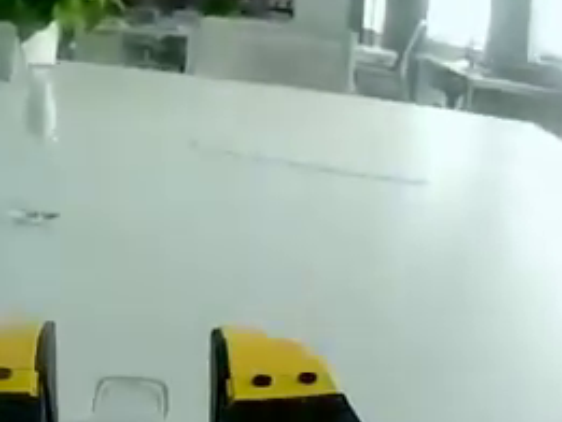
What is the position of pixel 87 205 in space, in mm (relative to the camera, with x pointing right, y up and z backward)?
(-161, 1, -362)

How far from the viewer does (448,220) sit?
44.2 cm

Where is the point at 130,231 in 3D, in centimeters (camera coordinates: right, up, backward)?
(-11.3, -1.7, -33.6)

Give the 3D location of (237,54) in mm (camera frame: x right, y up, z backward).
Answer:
(-110, 424, -1198)

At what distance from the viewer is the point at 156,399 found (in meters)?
0.193

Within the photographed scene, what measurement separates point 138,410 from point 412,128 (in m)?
0.763

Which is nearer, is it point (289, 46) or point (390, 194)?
point (390, 194)

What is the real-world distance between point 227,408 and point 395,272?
0.899 feet

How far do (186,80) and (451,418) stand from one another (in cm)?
102.0

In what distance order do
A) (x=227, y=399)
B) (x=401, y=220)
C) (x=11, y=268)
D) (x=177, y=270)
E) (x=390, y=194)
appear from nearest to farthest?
1. (x=227, y=399)
2. (x=11, y=268)
3. (x=177, y=270)
4. (x=401, y=220)
5. (x=390, y=194)

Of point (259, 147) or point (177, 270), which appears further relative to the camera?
point (259, 147)

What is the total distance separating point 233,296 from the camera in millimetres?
283

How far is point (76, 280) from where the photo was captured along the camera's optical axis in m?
0.262

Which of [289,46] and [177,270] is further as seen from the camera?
[289,46]

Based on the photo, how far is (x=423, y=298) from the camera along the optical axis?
0.309 metres

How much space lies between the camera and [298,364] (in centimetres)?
9.2

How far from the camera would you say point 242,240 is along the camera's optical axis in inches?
13.96

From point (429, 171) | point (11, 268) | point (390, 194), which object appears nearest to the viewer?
point (11, 268)

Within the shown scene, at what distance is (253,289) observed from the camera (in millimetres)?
295

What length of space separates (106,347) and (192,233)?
0.476 feet

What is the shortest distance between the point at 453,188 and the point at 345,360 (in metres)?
0.354

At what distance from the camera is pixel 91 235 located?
0.316 meters

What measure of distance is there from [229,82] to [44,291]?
3.251ft
